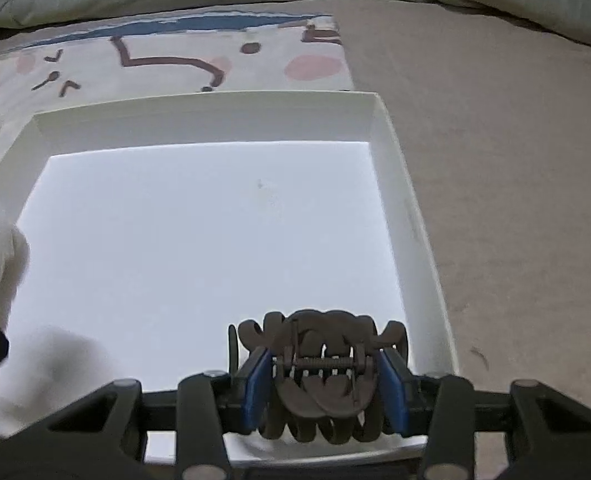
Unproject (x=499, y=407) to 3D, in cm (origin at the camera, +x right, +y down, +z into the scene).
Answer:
(4.7, 3.9, 8.2)

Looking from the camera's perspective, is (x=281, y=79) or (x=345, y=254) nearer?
(x=345, y=254)

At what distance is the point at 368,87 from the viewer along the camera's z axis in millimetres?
447

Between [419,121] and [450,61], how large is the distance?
173 mm

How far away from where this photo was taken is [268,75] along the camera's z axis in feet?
1.415

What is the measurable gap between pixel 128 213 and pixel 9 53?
0.380 m

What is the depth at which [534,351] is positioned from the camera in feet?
0.831

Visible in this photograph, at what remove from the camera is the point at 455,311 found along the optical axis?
0.275 m

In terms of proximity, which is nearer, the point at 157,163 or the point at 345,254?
the point at 345,254

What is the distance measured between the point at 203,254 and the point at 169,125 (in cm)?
13.3

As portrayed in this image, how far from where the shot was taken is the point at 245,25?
49.7 centimetres

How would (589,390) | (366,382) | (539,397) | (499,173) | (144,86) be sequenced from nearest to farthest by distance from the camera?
(539,397) < (366,382) < (589,390) < (499,173) < (144,86)

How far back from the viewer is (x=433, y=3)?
65.0cm

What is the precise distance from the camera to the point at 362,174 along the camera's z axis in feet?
1.088

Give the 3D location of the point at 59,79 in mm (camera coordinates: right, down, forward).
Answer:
(-286, -193, 411)

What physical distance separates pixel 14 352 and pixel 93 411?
0.212 meters

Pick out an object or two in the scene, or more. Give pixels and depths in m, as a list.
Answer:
- hair clip (320, 375): 0.138 m

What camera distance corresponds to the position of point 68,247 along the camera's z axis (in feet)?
0.918
